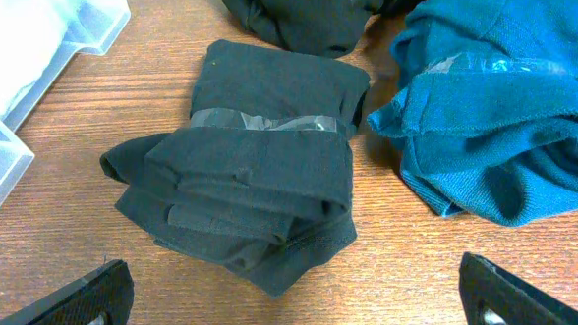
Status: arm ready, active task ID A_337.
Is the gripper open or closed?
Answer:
The gripper is open, with its two fingers wide apart.
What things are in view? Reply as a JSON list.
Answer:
["dark crumpled cloth", "blue cloth", "black cloth", "pale translucent plastic object", "wooden surface", "gripper fingers"]
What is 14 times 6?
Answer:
14 times 6 is 84.
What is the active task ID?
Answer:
A_337
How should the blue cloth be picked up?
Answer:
Pinch a raised fold gently and lift slowly.
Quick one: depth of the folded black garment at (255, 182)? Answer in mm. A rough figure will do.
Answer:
158 mm
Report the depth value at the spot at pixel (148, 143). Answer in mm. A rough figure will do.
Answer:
178 mm
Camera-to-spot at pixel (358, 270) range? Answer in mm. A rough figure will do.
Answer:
181 mm
